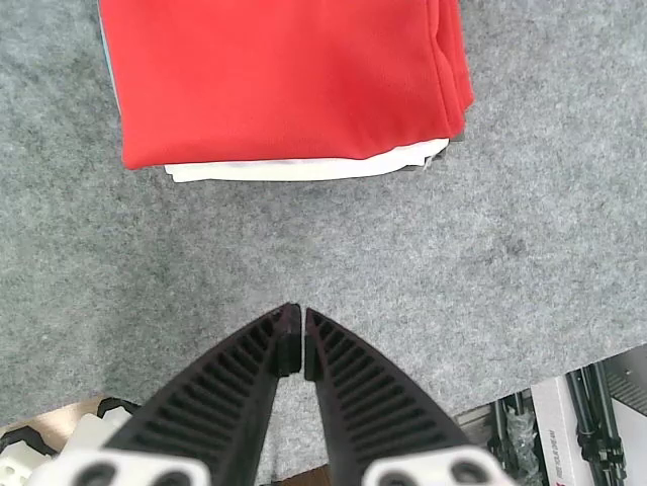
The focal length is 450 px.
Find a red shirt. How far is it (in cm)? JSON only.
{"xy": [283, 71], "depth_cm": 18.2}
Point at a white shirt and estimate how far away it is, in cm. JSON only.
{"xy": [303, 167], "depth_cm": 21.9}
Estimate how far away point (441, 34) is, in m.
0.170
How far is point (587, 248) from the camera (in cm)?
30.7
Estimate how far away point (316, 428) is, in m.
0.294
